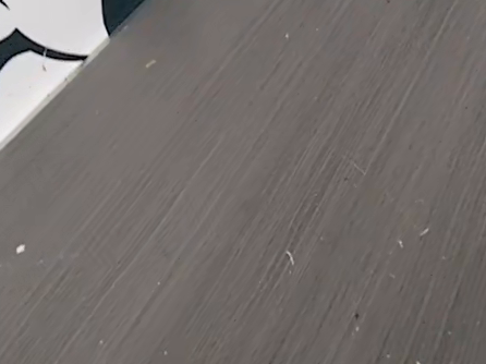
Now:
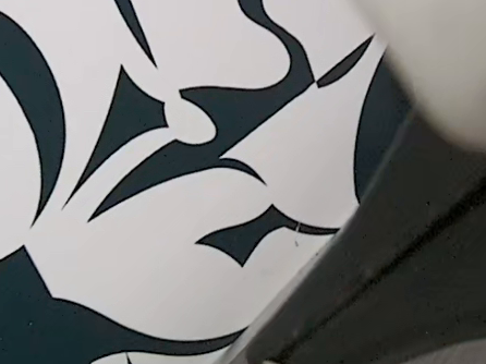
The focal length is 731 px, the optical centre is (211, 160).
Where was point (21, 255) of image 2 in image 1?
out of view
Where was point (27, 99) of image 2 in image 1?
out of view
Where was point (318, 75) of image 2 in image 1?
out of view
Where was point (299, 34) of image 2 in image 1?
out of view
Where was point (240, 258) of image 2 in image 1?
out of view
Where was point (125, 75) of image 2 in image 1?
out of view
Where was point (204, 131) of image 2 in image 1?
out of view
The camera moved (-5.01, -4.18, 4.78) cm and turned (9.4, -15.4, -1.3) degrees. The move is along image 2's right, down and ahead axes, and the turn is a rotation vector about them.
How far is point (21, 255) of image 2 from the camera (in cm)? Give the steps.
Match in image 1: out of view, so can't triangulate
Depth by eye ≈ 53.7 cm
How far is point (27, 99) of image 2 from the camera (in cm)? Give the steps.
Match in image 1: out of view, so can't triangulate
Depth by eye ≈ 53.1 cm
